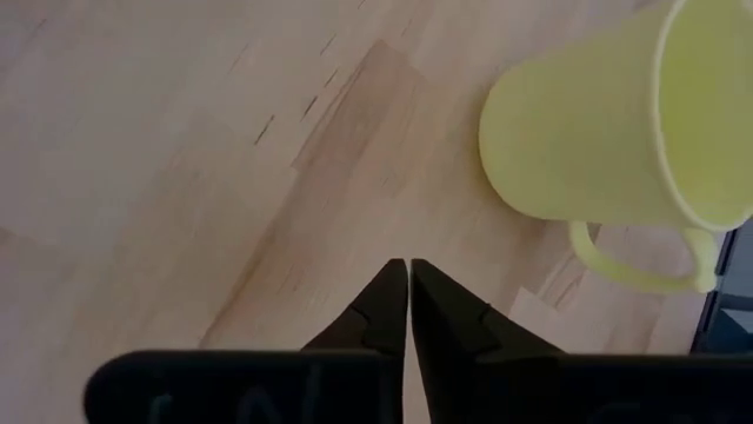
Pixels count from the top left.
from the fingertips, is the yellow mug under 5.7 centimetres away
No
